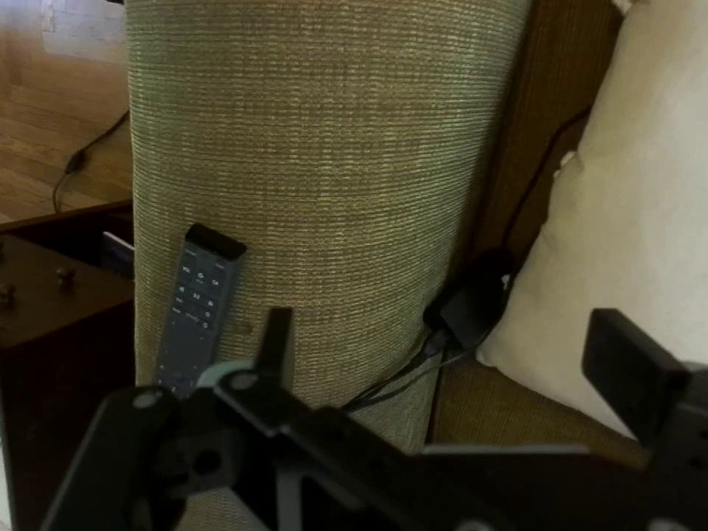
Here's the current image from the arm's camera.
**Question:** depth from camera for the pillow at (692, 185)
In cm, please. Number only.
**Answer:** 34.8

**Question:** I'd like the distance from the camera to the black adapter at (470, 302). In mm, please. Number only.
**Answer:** 517

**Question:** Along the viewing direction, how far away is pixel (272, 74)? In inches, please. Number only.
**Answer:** 13.5

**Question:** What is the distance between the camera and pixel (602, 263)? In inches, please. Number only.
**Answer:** 15.5

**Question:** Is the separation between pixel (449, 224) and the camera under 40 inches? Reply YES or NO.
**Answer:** YES

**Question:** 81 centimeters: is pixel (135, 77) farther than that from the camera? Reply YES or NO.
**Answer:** NO

